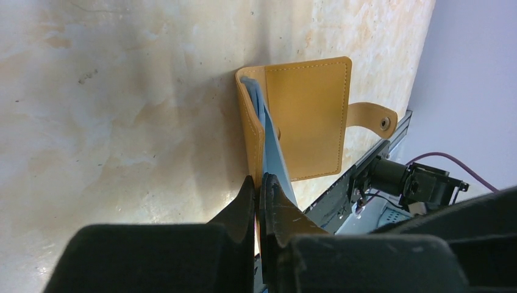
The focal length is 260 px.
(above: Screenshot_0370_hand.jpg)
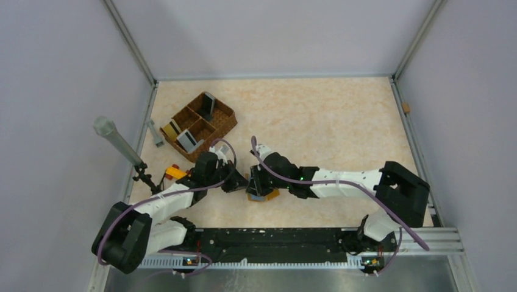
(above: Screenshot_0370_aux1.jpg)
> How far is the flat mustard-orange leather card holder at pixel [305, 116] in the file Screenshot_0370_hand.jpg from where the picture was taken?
8.3 in.
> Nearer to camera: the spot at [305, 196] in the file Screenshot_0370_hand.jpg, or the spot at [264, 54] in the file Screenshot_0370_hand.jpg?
The spot at [264, 54] in the file Screenshot_0370_hand.jpg.
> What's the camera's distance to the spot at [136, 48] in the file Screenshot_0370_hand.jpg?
4.8 in.
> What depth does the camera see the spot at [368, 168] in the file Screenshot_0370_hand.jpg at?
19.5 in.
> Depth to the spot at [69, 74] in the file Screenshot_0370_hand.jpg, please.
4.1 in.
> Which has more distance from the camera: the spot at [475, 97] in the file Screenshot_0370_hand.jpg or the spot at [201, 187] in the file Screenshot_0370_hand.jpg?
The spot at [475, 97] in the file Screenshot_0370_hand.jpg.
